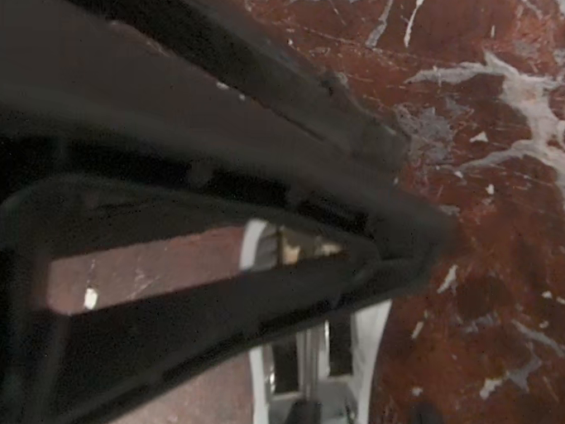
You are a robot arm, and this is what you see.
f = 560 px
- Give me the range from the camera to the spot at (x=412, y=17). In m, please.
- 0.16 m
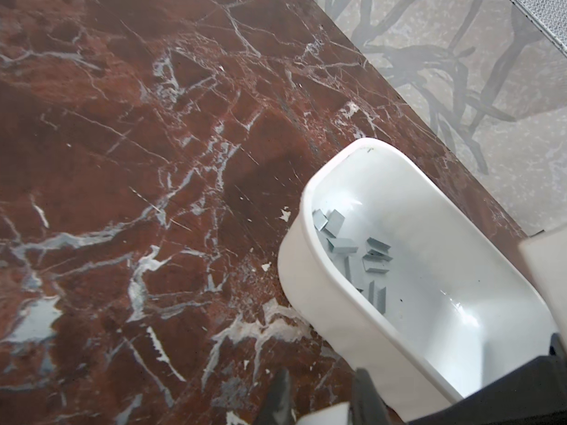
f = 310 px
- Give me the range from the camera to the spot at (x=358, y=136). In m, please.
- 0.39 m
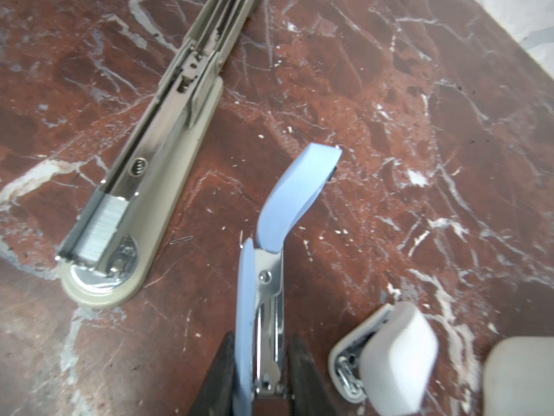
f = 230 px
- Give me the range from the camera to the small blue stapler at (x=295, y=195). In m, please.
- 0.10 m
